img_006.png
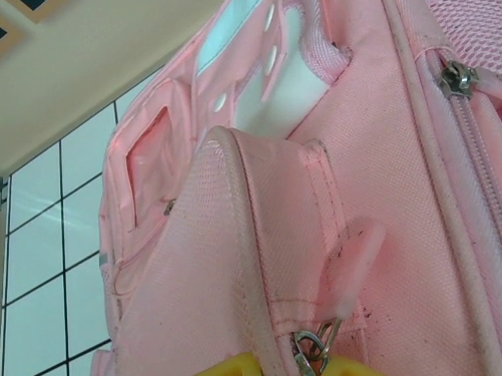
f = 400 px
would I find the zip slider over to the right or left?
Right
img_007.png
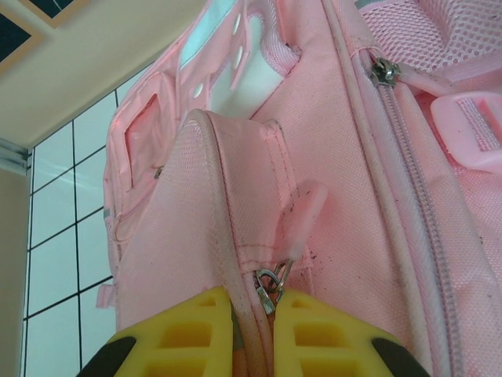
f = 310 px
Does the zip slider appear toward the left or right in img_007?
Right
